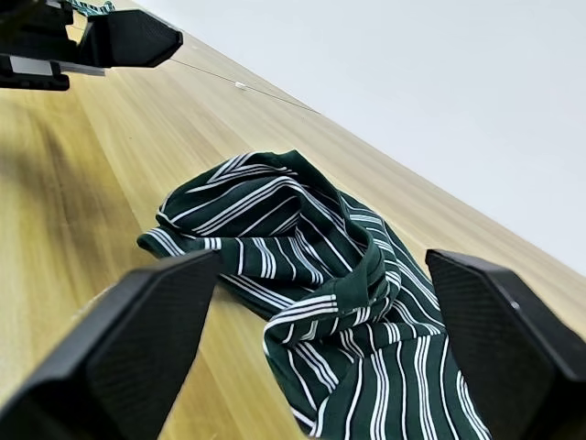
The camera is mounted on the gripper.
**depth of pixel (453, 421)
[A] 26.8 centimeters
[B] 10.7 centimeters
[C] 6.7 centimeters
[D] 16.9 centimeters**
[D]

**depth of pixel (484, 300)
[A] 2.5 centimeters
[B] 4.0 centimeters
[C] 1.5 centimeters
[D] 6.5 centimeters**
[D]

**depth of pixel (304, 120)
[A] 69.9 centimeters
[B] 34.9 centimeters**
[A]

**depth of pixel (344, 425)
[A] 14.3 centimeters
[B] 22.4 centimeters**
[A]

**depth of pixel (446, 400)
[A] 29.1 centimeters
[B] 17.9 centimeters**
[B]

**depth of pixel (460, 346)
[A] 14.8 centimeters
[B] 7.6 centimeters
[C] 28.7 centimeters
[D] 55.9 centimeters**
[B]

